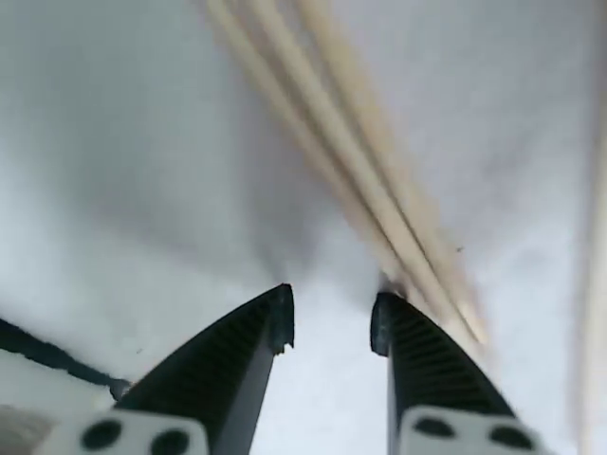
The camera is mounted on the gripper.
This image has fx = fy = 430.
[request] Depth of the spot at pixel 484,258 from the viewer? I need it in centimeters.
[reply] 11.8
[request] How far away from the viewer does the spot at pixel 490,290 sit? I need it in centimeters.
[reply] 12.3
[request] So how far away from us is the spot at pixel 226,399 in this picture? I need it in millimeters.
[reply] 85
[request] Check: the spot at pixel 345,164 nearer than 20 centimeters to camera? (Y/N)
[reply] Y
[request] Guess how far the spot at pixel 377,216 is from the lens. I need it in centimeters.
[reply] 11.5
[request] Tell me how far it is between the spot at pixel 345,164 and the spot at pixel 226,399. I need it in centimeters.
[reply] 6.1
